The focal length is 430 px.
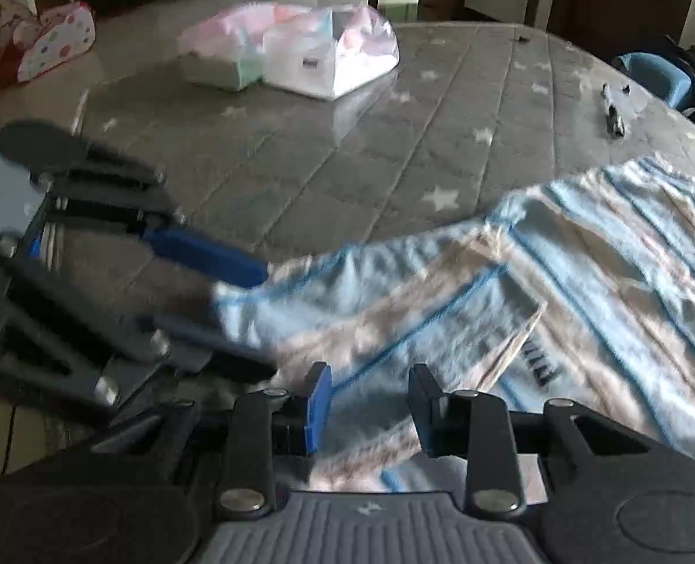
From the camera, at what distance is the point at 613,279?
0.719 feet

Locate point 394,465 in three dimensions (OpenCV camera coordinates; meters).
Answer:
(0.017, 0.069, 0.152)

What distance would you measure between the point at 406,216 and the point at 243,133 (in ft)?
0.49

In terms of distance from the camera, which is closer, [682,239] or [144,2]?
[682,239]

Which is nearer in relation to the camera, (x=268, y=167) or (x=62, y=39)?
(x=268, y=167)

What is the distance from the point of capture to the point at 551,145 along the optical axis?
318 mm

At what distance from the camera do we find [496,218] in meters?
0.23

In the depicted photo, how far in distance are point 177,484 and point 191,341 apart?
8.2 centimetres

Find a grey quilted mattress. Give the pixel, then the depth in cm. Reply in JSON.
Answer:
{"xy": [368, 141], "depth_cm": 30.6}

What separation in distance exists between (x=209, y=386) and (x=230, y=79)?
29.4cm

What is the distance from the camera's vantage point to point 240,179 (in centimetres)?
27.3

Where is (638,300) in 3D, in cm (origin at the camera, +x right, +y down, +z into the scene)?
(16.9, 1.2, 21.0)

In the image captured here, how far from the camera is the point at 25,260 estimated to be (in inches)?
4.39

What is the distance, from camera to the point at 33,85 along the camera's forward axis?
209.8cm

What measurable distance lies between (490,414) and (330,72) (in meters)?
0.32

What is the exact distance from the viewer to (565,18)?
200.7cm

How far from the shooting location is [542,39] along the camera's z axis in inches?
21.23

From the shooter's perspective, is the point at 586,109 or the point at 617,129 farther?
the point at 586,109
